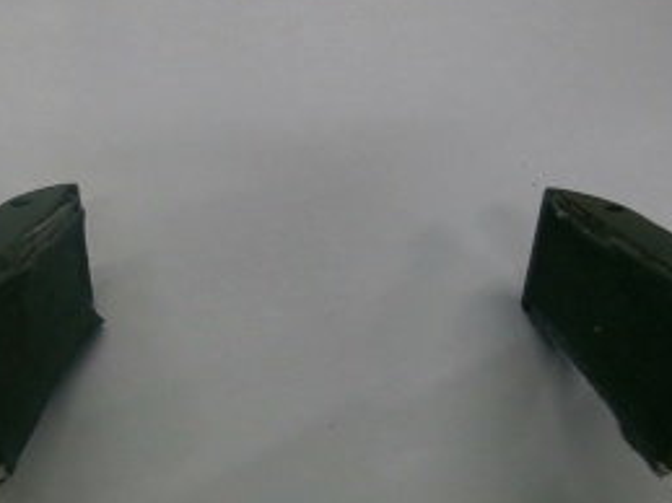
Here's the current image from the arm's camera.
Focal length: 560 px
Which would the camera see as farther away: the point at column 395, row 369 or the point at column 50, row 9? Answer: The point at column 50, row 9.
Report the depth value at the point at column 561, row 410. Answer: 104 millimeters.
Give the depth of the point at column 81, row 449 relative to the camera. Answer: 89 millimeters.
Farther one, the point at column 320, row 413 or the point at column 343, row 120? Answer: The point at column 343, row 120.
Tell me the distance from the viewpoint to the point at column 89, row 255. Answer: 110 millimeters.
